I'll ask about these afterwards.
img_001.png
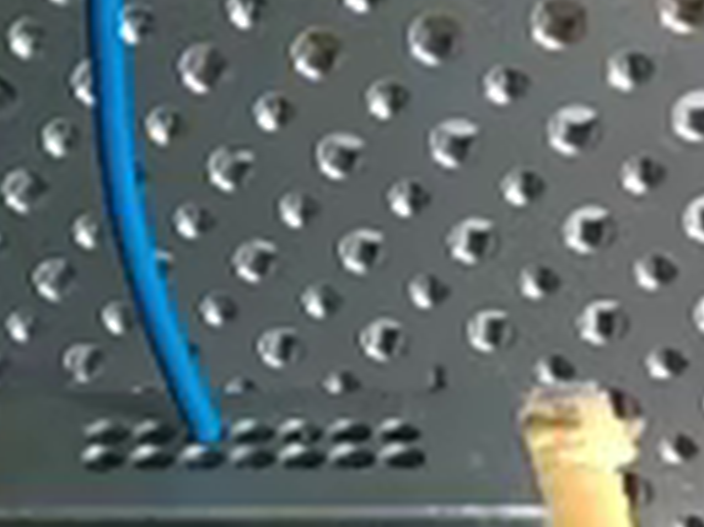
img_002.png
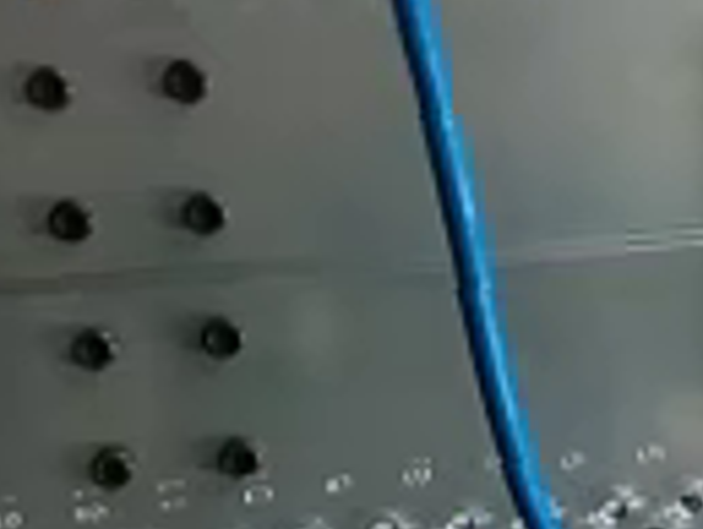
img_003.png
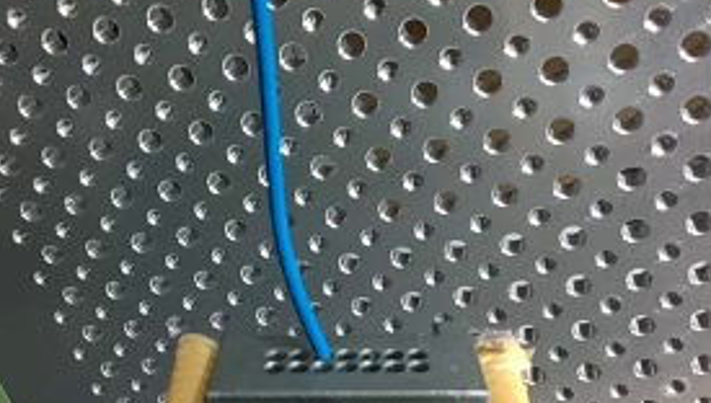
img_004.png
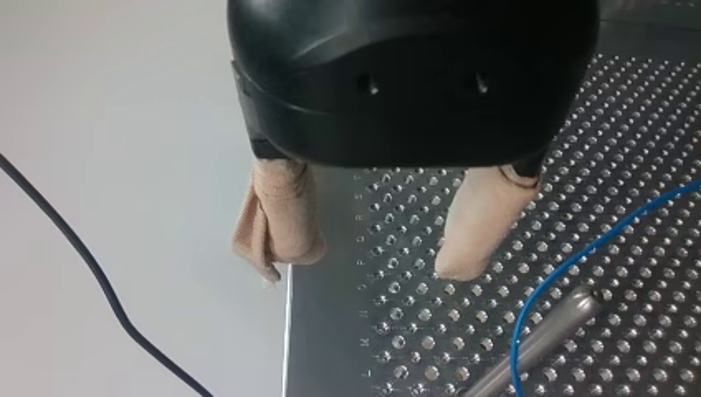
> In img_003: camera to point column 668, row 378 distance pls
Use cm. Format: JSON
{"answer_cm": 29.0}
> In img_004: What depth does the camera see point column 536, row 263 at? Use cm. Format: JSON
{"answer_cm": 38.5}
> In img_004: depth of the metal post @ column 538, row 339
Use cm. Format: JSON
{"answer_cm": 21.8}
